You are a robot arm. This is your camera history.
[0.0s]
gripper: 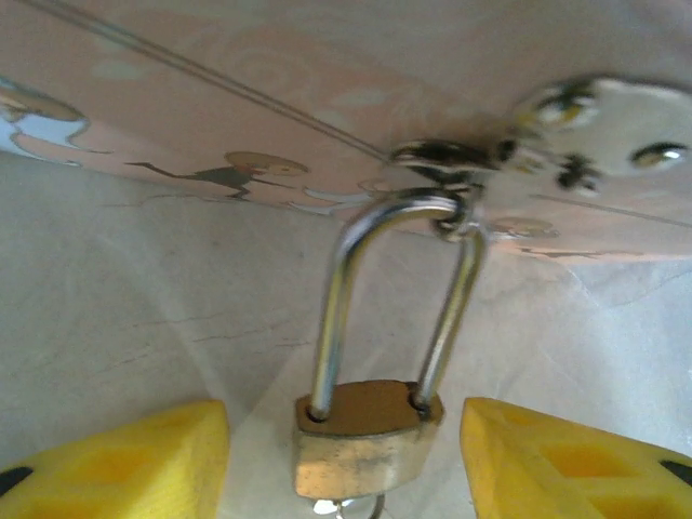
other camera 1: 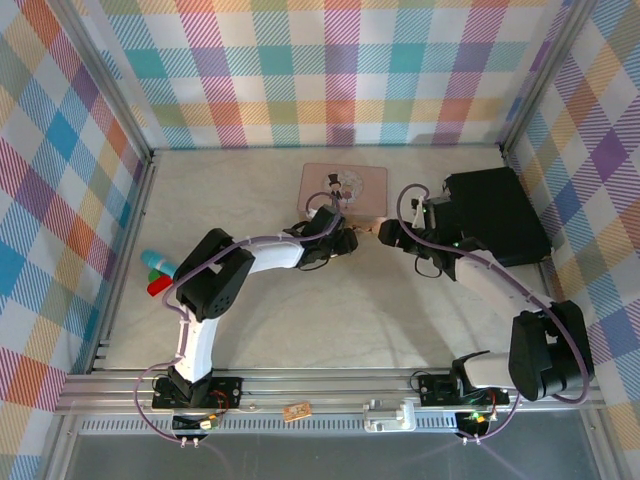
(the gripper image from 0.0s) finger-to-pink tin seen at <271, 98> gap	7 centimetres
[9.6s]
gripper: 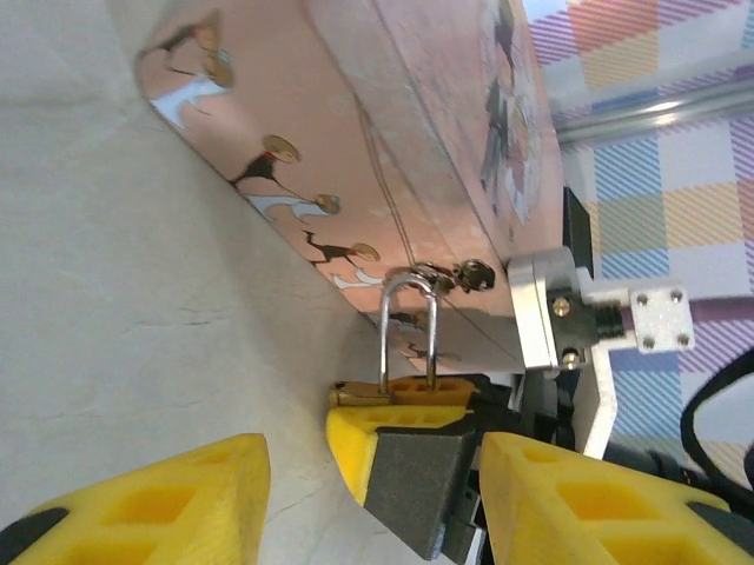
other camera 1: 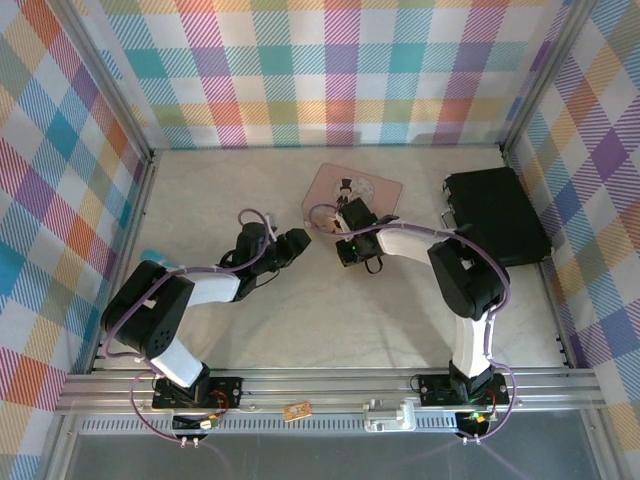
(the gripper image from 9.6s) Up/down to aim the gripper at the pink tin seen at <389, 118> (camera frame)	Up
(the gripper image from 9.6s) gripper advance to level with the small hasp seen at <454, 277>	11 centimetres
